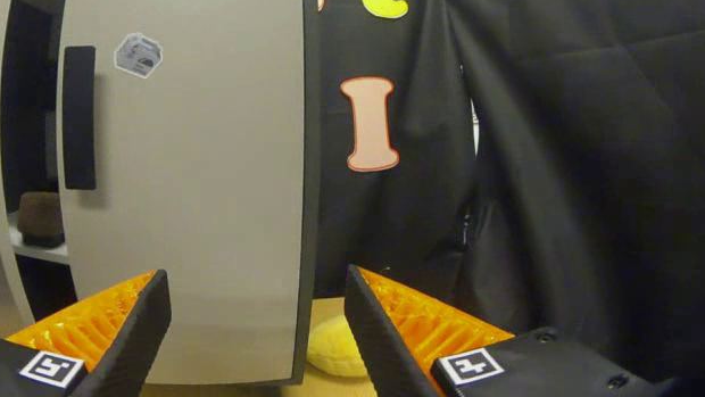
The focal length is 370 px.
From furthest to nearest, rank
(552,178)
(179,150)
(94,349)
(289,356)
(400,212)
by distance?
(400,212)
(552,178)
(289,356)
(179,150)
(94,349)

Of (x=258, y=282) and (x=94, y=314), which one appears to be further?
(x=258, y=282)

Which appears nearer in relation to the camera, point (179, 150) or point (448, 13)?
point (179, 150)

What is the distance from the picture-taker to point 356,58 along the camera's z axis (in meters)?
1.217

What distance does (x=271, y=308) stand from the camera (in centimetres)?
34.3

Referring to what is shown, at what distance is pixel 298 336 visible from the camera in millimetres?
364

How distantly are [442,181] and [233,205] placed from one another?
1.137 metres

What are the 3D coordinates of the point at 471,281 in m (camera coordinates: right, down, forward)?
(0.433, 0.346, 1.239)

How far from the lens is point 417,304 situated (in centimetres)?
12.7

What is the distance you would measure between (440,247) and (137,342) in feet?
4.365

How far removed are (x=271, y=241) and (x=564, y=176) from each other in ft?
3.090

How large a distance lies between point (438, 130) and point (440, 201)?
11.74 inches

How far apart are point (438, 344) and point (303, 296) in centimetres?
27.0

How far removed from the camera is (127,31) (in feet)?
0.727

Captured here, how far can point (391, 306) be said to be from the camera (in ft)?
0.422

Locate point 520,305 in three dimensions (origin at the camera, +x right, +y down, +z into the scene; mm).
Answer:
(550, 405, 1041)

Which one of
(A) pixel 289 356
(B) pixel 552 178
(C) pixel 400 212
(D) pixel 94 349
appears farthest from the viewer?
(C) pixel 400 212

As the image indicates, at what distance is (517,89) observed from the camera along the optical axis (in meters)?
1.079

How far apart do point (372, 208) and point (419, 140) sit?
330 millimetres

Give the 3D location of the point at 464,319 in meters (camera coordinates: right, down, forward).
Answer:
(0.040, 0.047, 0.115)

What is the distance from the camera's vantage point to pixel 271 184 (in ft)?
1.025

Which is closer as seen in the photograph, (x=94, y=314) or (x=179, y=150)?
(x=94, y=314)

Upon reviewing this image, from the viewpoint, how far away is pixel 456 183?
132.2 cm
